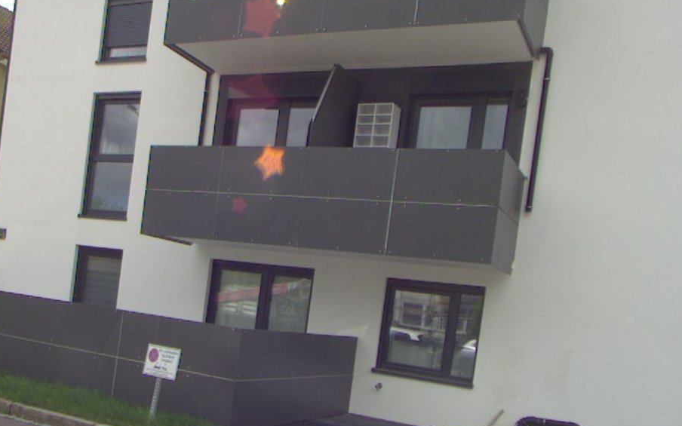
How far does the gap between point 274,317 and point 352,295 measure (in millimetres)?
1496

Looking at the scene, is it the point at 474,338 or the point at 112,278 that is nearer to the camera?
the point at 474,338

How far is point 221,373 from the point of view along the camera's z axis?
26.0 ft

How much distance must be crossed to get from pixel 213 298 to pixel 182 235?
6.24 feet

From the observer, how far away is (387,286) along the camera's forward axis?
11291mm

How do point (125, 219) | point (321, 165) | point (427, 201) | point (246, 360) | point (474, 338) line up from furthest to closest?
point (125, 219) → point (474, 338) → point (321, 165) → point (427, 201) → point (246, 360)

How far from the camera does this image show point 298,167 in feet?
34.0

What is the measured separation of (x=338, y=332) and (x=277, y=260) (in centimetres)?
156

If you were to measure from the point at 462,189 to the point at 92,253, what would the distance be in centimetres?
739

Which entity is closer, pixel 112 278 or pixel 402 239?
pixel 402 239

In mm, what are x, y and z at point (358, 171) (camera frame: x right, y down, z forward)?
(200, -507, 10036)

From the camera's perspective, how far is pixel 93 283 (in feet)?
44.4

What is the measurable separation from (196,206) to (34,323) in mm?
2917

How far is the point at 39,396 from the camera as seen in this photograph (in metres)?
7.68

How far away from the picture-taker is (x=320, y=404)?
10018 millimetres

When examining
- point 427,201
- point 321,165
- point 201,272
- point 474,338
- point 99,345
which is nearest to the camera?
point 99,345

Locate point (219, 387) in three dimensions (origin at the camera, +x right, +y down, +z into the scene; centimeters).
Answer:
(-131, 183, 790)

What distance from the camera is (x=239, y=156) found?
1074 cm

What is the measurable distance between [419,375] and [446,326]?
793 mm

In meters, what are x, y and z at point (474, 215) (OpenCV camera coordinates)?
(1.57, 0.05, 9.39)

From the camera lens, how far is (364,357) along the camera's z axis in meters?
11.2

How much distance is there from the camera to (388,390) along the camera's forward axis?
36.1 ft

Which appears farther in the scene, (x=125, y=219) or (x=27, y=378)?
(x=125, y=219)
